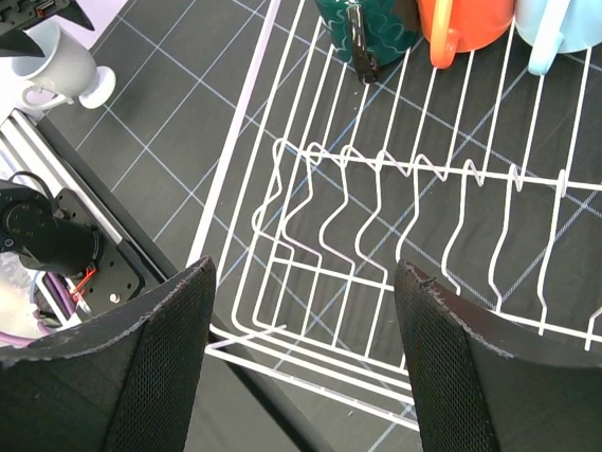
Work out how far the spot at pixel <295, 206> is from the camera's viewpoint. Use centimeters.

42.3

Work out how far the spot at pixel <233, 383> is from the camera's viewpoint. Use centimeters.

40.1

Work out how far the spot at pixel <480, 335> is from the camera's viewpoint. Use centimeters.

8.3

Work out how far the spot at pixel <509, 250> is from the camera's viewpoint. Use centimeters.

33.6

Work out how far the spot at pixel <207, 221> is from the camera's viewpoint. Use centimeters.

32.6

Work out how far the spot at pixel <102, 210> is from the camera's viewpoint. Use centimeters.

52.7

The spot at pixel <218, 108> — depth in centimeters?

49.5

